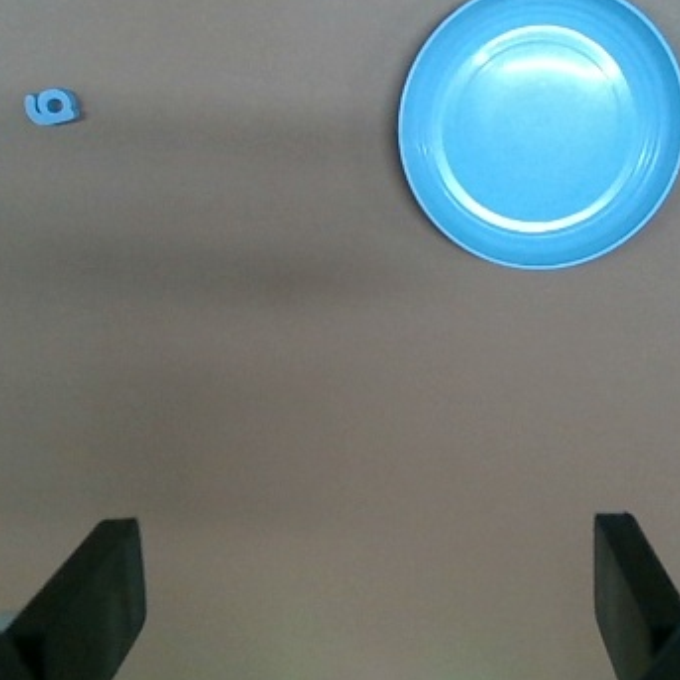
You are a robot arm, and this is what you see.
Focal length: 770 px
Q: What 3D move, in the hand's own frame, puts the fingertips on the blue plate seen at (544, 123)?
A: right 10.1 centimetres, then up 10.2 centimetres, then forward 39.0 centimetres
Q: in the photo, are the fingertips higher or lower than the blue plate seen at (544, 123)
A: lower
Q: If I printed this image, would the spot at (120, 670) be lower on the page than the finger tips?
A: yep
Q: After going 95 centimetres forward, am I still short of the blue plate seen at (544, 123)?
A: nope
